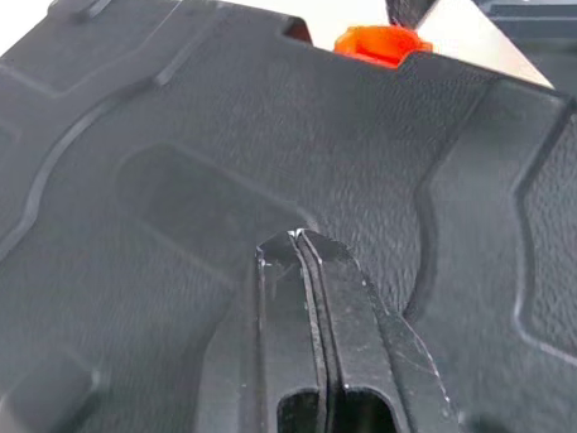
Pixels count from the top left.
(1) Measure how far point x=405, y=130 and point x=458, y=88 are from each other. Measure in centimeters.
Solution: 2.0
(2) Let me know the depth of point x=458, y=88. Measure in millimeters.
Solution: 128
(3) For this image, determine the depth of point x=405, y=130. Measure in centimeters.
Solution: 12.2
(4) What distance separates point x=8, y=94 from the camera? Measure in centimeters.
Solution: 16.4
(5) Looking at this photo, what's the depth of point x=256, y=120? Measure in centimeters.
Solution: 13.3
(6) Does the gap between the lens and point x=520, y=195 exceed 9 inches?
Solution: No
